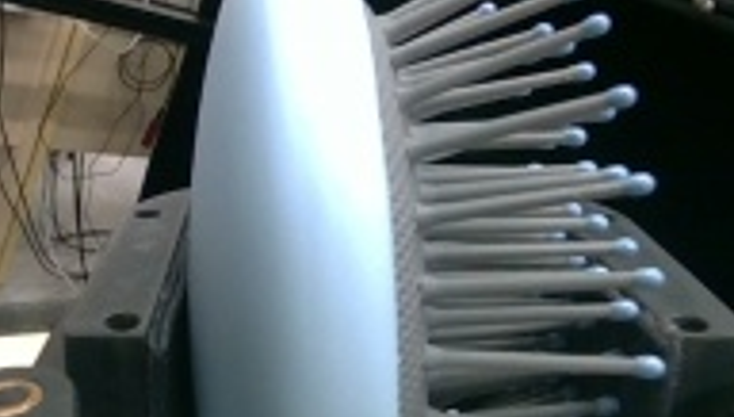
Estimate the camera's range to the spot at pixel (x=449, y=204). (Unit: millimetres) Answer in a sentence.
The camera is separated from the spot at pixel (x=449, y=204) by 95 mm.

Estimate the camera's range to the spot at pixel (x=445, y=254). (Unit: millimetres) Answer in a sentence.
The camera is separated from the spot at pixel (x=445, y=254) by 93 mm.

Estimate the camera's range to the spot at pixel (x=468, y=254). (Unit: millimetres) Answer in a sentence.
The camera is separated from the spot at pixel (x=468, y=254) by 93 mm.

Estimate the camera's range to the spot at pixel (x=720, y=219). (Unit: millimetres) Answer in a sentence.
The camera is separated from the spot at pixel (x=720, y=219) by 1152 mm.

Estimate the camera's range to the spot at pixel (x=307, y=258). (Unit: millimetres) Answer in a sentence.
The camera is separated from the spot at pixel (x=307, y=258) by 70 mm.

Estimate the camera's range to the spot at pixel (x=475, y=319). (Unit: millimetres) Answer in a sentence.
The camera is separated from the spot at pixel (x=475, y=319) by 90 mm.

Guess how far the spot at pixel (x=697, y=415) is from the lens. (Unit: millimetres) Answer in a sentence.
The distance from the camera to the spot at pixel (x=697, y=415) is 82 mm.

